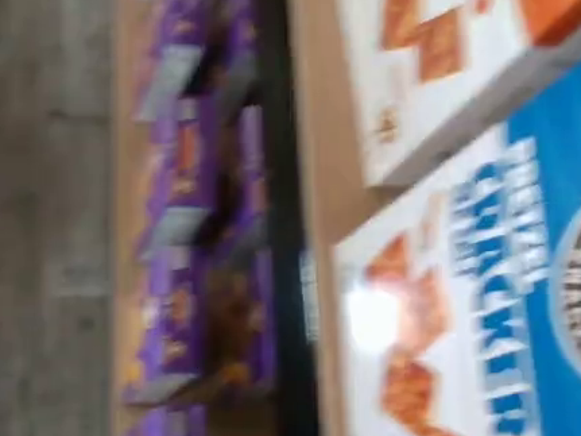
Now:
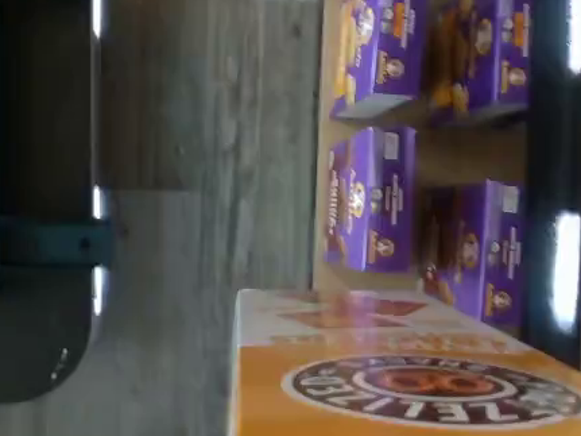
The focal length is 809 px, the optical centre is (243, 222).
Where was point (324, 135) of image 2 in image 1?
[116, 423]
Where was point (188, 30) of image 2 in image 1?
out of view
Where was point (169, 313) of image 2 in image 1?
out of view
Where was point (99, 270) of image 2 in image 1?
out of view
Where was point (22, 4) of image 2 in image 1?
out of view
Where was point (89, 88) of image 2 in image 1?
out of view
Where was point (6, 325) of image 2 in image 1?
out of view
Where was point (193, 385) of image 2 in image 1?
out of view
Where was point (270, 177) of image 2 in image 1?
out of view
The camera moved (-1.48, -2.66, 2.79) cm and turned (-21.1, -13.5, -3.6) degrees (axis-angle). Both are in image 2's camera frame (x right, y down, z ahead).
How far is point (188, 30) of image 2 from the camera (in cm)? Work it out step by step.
Same point in image 1: out of view, so can't triangulate
Depth by eye ≈ 104.3 cm
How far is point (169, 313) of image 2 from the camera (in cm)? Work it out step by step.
Same point in image 1: out of view, so can't triangulate
Depth by eye ≈ 104.1 cm
